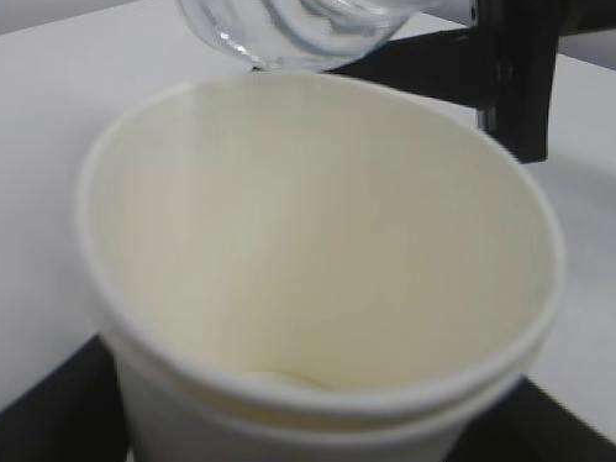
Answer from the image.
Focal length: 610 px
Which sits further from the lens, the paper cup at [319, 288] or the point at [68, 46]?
the point at [68, 46]
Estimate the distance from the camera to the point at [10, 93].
~332 millimetres
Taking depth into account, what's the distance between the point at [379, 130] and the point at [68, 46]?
~351 millimetres
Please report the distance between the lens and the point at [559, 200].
~337 millimetres
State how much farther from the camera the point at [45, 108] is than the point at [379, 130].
~207 millimetres
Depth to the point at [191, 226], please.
~116 millimetres
